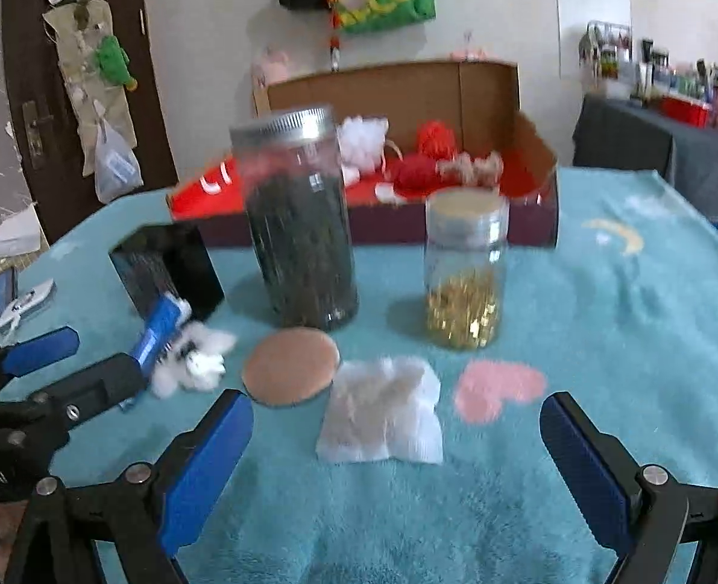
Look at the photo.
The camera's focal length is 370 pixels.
The spot at (362, 228) lies at roughly 29.6 centimetres from the camera.
Comparing the spot at (518, 316) and the spot at (144, 229), the more distant object is the spot at (144, 229).
The spot at (454, 53) is at a depth of 108.4 centimetres.
The distance between the lens and the spot at (439, 463) is 13.9 centimetres.
The camera's distance to the spot at (195, 291) comes out to 24.4 centimetres.
